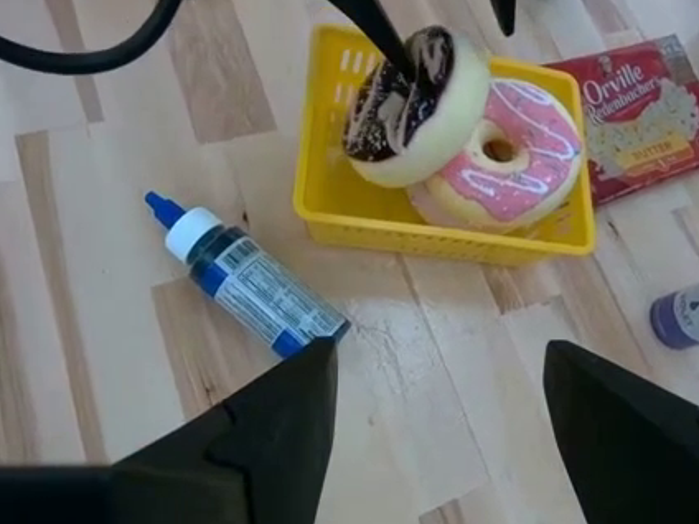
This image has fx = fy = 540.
**Question:** Thinking about the red popcorn packet, would the blue bottle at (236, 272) need to go farther away from the camera or closer to the camera to end up in the same spot?
**Answer:** Farther

**Question:** Does the blue bottle need moving right or left to be centred horizontally in the frame?
**Answer:** Right

**Question:** Which is farther from the fingertips of the gripper in this image, the yellow basket at (328, 191) or the pink-iced donut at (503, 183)?
**Answer:** The yellow basket

